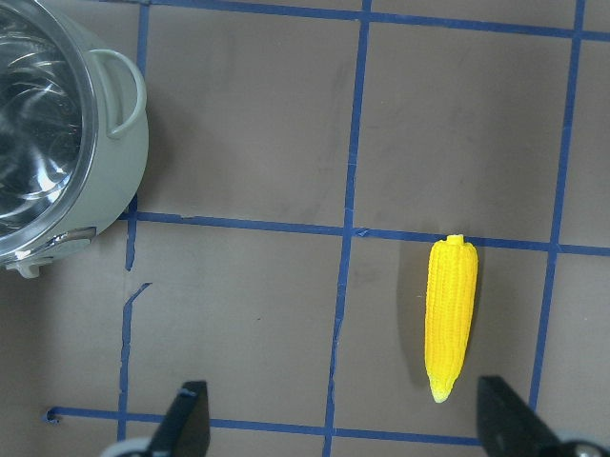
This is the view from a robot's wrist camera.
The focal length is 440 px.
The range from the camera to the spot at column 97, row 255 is 50 cm.
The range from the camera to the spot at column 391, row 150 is 49 cm.
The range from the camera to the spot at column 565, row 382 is 51 cm.
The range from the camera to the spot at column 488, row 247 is 50 cm.
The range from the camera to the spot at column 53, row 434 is 52 cm.
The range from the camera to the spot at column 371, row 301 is 50 cm.
